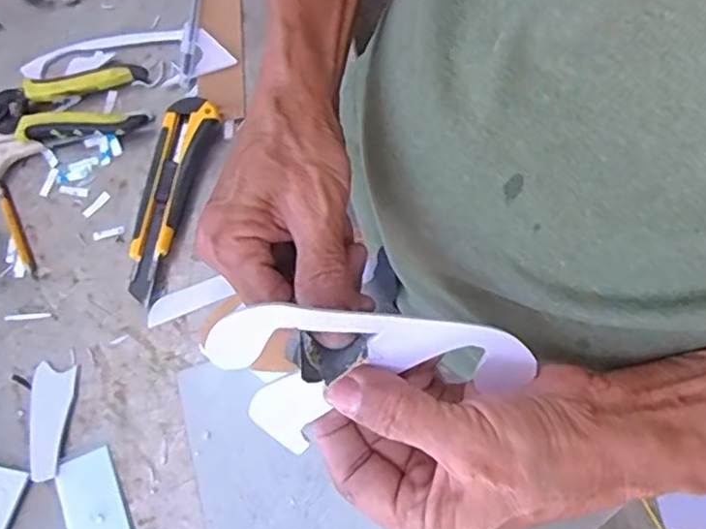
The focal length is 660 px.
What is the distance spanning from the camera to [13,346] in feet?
1.625

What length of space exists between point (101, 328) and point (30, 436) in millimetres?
88

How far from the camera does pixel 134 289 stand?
49.6 cm

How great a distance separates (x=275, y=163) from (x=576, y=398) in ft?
0.517

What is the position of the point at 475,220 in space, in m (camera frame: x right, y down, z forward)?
(0.053, -0.019, 0.283)

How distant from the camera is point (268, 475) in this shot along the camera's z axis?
0.456m

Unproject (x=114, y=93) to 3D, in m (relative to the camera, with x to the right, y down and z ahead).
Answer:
(-0.200, -0.144, 0.557)

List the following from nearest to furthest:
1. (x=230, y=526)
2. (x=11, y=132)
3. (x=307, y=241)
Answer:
(x=307, y=241)
(x=230, y=526)
(x=11, y=132)

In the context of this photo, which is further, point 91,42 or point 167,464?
point 91,42

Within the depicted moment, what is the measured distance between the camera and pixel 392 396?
0.863ft

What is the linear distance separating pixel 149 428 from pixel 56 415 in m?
0.068

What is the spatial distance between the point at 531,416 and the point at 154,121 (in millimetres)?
415

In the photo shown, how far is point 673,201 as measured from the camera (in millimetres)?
238

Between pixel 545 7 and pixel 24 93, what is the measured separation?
0.460 meters

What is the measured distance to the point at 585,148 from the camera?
248 millimetres

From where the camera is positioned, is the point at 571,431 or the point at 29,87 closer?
the point at 571,431

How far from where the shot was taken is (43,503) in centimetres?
45.9

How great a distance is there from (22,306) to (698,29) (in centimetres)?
48.0

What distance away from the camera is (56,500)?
1.511 feet

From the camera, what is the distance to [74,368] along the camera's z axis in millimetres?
488

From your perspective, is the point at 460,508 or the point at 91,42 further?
the point at 91,42

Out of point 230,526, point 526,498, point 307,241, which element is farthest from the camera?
point 230,526

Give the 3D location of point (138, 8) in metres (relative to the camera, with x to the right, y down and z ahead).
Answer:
(-0.189, -0.226, 0.583)
